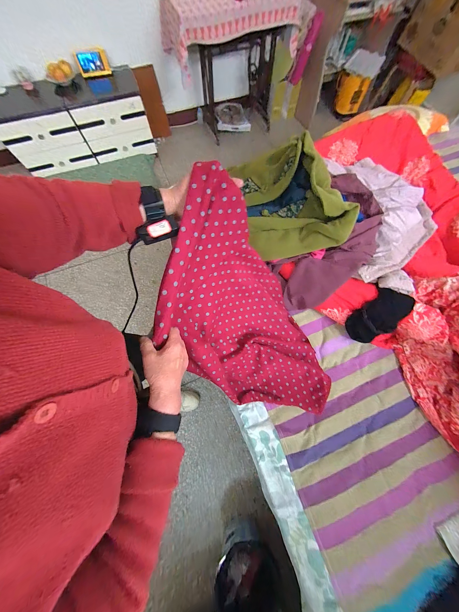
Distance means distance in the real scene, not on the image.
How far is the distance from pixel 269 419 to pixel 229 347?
0.984 feet

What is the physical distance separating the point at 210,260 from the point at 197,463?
1.111 m

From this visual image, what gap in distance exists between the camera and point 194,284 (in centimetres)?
44.0

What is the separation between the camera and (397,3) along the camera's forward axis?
1.499 meters

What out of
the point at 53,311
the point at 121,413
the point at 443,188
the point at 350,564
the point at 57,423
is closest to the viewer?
the point at 57,423

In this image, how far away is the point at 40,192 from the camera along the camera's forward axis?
0.261 meters

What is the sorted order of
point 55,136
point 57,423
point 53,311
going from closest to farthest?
point 57,423 < point 53,311 < point 55,136

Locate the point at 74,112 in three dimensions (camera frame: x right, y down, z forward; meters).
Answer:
(-1.184, -1.480, 1.537)

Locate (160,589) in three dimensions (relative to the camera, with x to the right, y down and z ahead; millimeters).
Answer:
(-307, 1263, 894)

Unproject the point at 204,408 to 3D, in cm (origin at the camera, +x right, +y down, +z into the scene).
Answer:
(-13.9, 57.5, 112.2)

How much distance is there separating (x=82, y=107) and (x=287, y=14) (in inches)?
62.64

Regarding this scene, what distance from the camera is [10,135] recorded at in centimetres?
153.8

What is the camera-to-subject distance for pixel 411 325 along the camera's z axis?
0.643 m

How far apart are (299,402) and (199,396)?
694 mm

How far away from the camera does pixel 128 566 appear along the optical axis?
213 millimetres

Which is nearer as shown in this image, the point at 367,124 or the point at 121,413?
the point at 121,413

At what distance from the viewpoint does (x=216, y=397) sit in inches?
44.71

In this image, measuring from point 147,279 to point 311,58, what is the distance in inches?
91.23

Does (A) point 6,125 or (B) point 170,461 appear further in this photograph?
(A) point 6,125

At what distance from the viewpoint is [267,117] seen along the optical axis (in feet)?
6.631

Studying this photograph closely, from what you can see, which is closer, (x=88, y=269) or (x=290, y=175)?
(x=290, y=175)

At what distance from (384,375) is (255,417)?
0.470 m

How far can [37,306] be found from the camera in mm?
186
